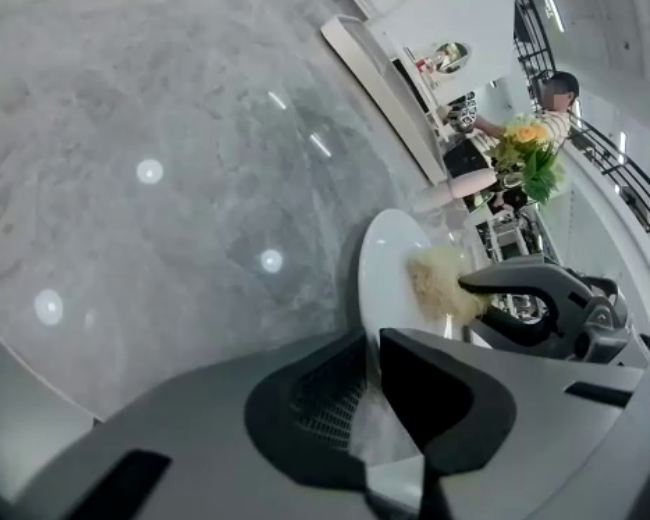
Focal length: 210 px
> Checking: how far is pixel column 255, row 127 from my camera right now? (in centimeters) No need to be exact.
approx. 10 centimeters
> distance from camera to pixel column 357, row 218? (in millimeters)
approx. 141 millimeters
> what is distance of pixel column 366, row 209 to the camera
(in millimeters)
approx. 151 millimeters
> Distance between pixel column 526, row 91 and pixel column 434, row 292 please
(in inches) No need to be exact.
approx. 207 inches
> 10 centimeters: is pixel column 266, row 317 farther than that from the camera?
nope
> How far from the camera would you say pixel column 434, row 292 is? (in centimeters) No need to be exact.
approx. 15 centimeters
